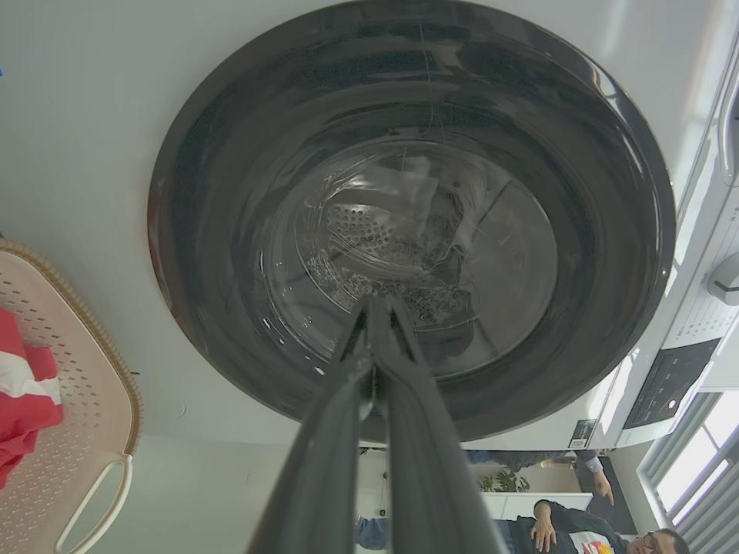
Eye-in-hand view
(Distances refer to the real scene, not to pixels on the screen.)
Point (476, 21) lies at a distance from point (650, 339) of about 0.382 m.
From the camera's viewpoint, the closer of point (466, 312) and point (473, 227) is point (473, 227).
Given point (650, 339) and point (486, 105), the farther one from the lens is point (650, 339).
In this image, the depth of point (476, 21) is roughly 0.245 m.
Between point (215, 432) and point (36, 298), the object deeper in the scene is point (215, 432).
